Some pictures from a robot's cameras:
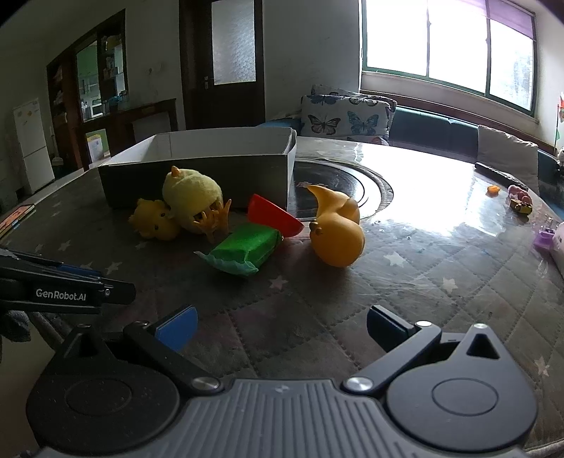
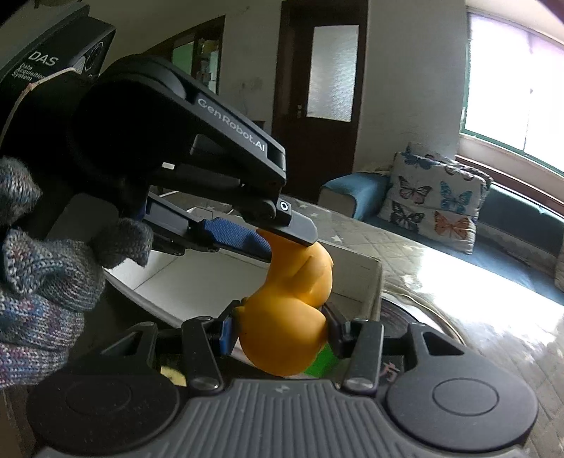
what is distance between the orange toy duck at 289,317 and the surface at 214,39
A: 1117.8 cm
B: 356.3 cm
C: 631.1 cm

B

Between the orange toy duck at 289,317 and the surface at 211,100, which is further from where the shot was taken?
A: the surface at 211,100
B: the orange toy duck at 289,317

B

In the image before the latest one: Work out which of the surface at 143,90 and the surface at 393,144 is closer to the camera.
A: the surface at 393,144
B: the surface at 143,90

A

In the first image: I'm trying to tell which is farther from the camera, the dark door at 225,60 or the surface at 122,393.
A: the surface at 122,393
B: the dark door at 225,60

B

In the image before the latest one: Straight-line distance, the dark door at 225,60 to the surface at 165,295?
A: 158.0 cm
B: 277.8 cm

B

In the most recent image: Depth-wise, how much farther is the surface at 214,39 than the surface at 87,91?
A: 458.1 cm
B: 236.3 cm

B

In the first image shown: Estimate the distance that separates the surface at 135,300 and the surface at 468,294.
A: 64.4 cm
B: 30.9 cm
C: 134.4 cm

B

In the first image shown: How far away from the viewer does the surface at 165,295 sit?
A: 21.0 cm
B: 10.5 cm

A

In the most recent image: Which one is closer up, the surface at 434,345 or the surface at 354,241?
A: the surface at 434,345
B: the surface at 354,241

A

